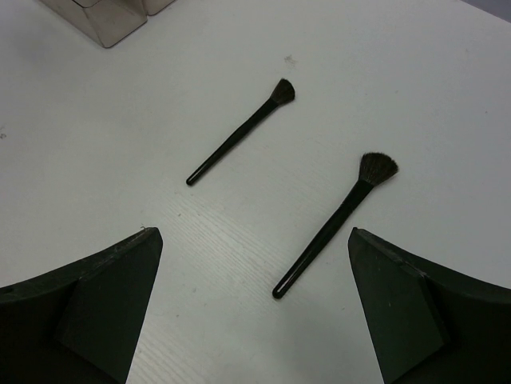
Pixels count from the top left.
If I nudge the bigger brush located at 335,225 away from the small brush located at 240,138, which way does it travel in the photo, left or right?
Right.
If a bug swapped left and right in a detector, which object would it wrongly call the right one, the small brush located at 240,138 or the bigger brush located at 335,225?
The small brush.
